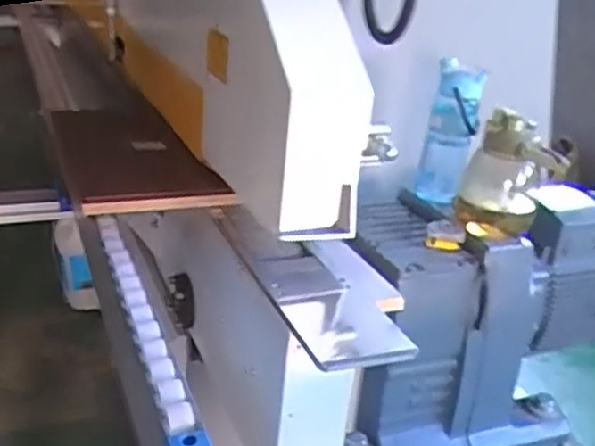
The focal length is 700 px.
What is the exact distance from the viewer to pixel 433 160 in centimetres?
118.5

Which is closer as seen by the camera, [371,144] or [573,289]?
[371,144]

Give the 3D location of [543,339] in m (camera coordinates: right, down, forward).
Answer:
(0.418, 0.198, 1.206)

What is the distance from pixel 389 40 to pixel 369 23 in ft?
0.236

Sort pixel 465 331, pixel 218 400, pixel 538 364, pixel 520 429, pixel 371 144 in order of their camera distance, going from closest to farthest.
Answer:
pixel 371 144 < pixel 465 331 < pixel 520 429 < pixel 218 400 < pixel 538 364

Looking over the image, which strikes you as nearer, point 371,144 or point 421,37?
point 371,144

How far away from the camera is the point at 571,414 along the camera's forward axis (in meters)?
2.373

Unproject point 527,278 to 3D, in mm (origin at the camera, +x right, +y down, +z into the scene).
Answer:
(375, 91, 1156)

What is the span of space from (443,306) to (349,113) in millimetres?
335

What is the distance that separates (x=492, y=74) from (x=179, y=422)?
941 millimetres

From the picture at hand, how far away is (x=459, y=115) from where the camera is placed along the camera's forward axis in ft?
3.787

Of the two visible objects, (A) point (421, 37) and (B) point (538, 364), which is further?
(B) point (538, 364)

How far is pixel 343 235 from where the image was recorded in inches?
39.18

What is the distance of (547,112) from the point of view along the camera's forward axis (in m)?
1.500

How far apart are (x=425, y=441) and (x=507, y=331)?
0.716 feet

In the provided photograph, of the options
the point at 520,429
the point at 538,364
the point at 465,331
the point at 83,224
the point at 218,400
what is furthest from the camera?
the point at 538,364

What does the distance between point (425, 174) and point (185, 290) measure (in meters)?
0.500

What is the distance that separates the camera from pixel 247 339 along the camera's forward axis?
1291mm

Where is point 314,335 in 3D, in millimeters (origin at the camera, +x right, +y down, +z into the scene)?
(25, 170, 1048)

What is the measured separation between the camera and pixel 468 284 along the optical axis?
1057 millimetres

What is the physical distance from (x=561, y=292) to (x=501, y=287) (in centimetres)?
17.3

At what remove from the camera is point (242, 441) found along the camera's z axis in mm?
1483

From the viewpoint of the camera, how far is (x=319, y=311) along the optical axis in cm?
100.4
